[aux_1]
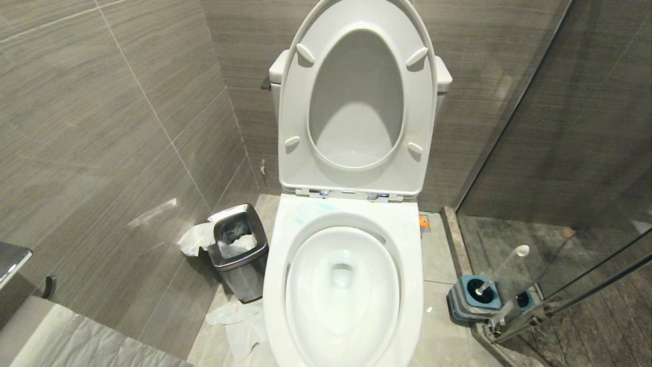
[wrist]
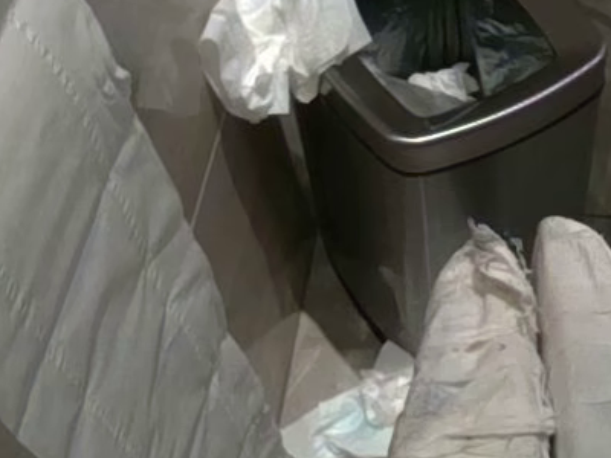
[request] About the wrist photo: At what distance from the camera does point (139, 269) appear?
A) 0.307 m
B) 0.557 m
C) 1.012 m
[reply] A)
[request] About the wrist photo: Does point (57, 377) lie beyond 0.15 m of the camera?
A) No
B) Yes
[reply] B)
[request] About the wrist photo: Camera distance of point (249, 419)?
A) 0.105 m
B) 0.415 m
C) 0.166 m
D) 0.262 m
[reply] B)
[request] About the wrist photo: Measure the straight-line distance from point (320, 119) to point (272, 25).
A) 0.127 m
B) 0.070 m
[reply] B)
